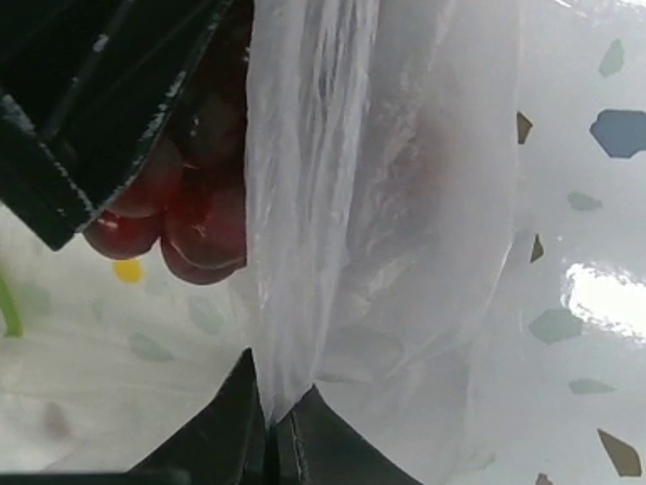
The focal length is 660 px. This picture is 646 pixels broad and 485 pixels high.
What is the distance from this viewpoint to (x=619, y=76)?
0.17m

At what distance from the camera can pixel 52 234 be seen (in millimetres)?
106

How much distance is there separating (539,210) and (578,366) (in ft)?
0.16

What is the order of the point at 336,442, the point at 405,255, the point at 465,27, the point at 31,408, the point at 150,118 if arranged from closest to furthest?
1. the point at 336,442
2. the point at 150,118
3. the point at 465,27
4. the point at 405,255
5. the point at 31,408

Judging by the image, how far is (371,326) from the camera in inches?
8.21

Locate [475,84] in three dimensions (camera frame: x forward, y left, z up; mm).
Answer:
(182, -41, 42)

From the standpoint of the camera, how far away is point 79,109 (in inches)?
4.34

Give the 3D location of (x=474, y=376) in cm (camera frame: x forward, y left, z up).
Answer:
(20.2, -4.6, -4.1)

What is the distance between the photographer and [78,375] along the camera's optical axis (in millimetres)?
237

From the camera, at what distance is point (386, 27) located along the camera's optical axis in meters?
0.19

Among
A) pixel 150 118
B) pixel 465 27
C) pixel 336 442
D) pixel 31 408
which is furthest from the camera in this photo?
pixel 31 408

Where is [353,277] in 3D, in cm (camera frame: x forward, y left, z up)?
(20.4, -0.9, -1.1)

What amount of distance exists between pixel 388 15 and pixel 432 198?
52mm

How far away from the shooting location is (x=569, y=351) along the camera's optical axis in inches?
7.62

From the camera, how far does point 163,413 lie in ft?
0.76

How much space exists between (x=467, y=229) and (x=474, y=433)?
66mm

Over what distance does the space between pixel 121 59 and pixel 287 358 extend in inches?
2.41

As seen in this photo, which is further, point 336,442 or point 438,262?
point 438,262

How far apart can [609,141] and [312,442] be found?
126 mm

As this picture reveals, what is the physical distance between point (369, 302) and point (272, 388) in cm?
9.5

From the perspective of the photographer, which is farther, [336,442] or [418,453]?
[418,453]

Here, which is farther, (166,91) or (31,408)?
(31,408)

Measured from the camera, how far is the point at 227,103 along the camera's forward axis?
0.16 m
